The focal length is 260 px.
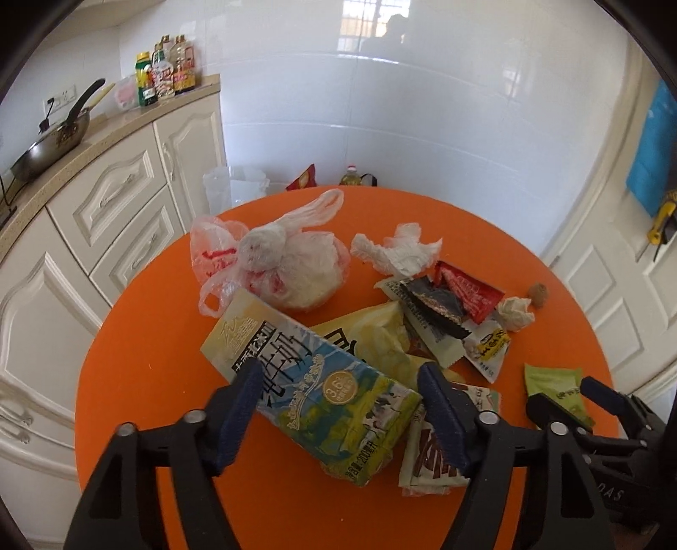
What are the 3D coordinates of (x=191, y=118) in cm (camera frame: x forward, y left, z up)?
(61.2, 45.4, 52.8)

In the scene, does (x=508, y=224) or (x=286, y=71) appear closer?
(x=286, y=71)

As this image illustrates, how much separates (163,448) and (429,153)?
97.6cm

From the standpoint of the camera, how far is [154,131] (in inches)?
19.68

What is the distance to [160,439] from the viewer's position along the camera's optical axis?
0.06 meters

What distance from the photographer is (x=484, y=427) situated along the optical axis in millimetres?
61

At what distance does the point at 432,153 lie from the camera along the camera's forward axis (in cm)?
79.1

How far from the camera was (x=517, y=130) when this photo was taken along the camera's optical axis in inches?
23.78

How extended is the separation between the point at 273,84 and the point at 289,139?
0.764 ft

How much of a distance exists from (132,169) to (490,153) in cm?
109.8

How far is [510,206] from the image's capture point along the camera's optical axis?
33.30 inches

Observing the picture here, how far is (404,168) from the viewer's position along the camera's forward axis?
87.3cm

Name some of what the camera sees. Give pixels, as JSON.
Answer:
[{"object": "wok", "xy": [51, 148]}, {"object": "crushed milk carton", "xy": [313, 381]}, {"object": "round orange table", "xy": [140, 372]}, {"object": "knotted plastic bag", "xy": [275, 262]}, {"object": "small brown ball", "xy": [538, 293]}]

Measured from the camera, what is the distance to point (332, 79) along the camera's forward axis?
65.4cm

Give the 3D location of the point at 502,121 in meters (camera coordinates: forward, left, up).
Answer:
(0.601, -0.543, 0.535)

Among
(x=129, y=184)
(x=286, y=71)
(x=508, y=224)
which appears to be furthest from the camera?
(x=508, y=224)

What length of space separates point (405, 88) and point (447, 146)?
0.25 metres

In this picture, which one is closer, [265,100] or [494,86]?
[494,86]
